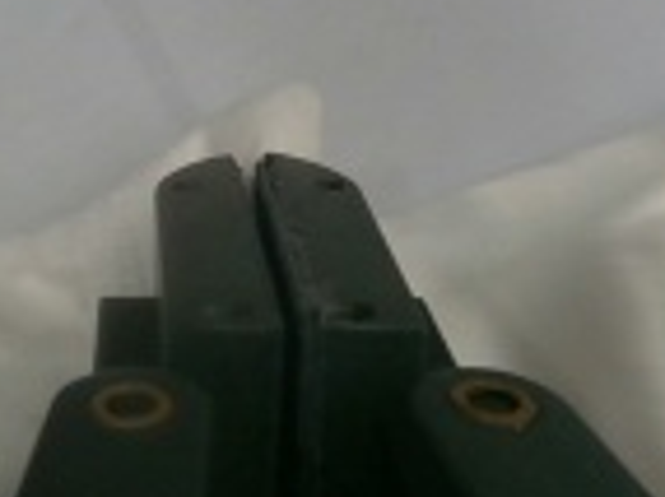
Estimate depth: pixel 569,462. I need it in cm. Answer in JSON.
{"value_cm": 7}
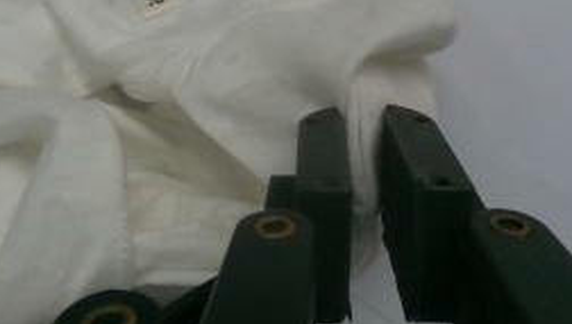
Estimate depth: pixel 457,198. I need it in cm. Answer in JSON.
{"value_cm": 8}
